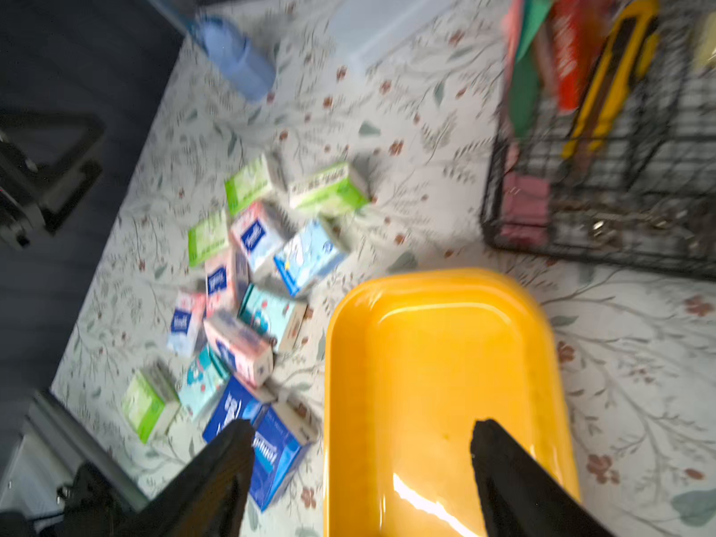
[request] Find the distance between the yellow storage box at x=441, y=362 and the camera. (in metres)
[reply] Maybe 0.272 m.
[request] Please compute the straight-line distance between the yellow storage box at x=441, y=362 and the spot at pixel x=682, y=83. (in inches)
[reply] I get 11.4 in.
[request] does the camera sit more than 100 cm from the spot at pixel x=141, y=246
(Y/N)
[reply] N
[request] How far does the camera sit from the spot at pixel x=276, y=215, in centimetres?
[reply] 40.2 cm or so.
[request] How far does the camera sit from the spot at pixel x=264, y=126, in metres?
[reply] I'd say 0.448 m.
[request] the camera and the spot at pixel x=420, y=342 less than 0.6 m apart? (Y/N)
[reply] Y
